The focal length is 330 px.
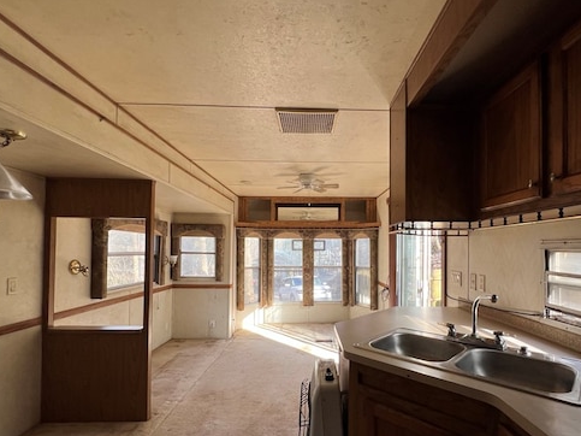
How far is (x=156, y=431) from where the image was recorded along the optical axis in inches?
102

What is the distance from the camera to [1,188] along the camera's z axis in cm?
147

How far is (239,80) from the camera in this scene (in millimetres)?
1943

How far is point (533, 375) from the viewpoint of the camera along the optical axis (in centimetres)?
130

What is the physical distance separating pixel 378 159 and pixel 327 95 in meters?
1.49

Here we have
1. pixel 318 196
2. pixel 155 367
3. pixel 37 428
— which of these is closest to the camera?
pixel 37 428

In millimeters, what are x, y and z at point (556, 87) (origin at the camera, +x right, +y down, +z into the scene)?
(1019, -495, 1199)

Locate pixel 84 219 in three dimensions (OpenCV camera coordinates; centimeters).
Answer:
(-211, 4, 363)

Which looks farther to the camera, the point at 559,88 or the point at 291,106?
the point at 291,106

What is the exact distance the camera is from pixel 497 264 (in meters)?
2.08

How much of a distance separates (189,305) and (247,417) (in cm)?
301

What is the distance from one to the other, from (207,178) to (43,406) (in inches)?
108

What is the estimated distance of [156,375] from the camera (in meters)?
3.84

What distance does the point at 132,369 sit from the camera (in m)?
2.82

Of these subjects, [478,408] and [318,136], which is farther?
[318,136]

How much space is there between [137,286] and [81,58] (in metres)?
3.38

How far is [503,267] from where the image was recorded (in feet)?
6.61

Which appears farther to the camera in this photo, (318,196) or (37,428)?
(318,196)

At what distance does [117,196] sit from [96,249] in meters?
1.08

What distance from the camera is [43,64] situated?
1784 millimetres

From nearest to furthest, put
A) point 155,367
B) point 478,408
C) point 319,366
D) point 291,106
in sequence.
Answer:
1. point 478,408
2. point 319,366
3. point 291,106
4. point 155,367

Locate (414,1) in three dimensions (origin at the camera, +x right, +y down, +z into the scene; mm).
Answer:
(493, -838, 1312)

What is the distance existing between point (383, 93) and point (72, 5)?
1.54 meters
